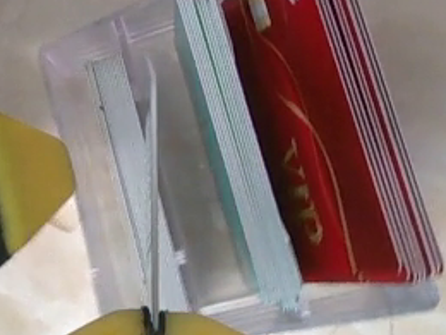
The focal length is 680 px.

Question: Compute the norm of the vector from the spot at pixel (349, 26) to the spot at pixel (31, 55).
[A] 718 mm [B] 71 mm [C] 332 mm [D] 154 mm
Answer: D

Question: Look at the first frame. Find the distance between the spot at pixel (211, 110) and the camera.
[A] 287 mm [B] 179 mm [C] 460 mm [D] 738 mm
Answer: B

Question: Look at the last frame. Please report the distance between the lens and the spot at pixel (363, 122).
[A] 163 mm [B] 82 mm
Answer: A

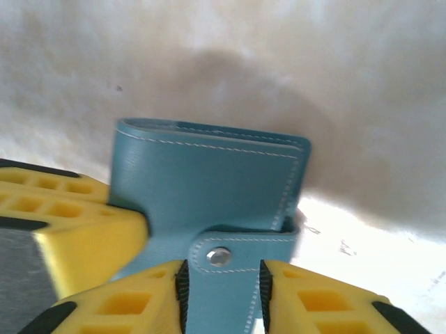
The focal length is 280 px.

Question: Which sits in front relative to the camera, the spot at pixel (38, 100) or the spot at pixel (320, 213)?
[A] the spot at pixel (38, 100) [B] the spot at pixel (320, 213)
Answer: B

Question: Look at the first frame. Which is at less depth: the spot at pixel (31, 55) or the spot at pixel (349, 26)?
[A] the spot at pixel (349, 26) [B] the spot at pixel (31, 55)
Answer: A

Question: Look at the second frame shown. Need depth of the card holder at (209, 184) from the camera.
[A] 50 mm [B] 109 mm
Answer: B

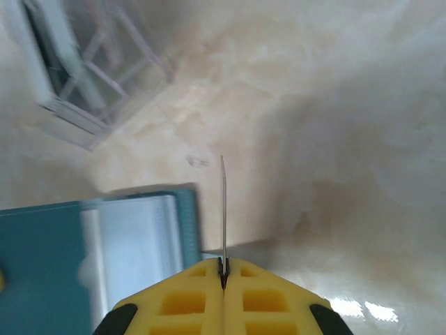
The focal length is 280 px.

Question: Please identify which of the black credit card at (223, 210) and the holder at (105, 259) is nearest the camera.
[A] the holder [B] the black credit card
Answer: B

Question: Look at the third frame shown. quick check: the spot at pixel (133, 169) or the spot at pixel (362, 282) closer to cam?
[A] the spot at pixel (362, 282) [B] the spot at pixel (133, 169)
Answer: A

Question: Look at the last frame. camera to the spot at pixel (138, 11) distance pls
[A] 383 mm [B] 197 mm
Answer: B

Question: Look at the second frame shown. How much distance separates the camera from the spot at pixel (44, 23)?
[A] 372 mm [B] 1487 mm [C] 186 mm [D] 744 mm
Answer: C

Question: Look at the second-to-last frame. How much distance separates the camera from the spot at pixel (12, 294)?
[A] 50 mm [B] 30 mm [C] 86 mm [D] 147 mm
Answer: C

